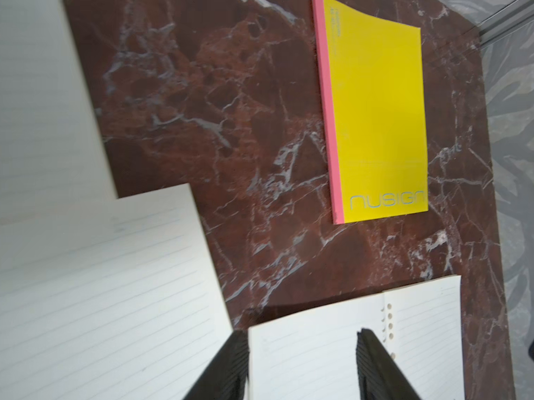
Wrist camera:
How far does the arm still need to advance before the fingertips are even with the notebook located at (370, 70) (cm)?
23.4 cm.
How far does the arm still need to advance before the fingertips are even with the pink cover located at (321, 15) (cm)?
22.4 cm.
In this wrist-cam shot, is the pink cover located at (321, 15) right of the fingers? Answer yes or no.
Yes.
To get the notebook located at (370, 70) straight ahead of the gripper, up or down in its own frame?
Up.
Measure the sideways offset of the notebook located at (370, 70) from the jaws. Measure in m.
0.076 m to the right.
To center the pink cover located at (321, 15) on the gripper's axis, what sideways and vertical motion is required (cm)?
1.9 cm to the right and 14.3 cm up.
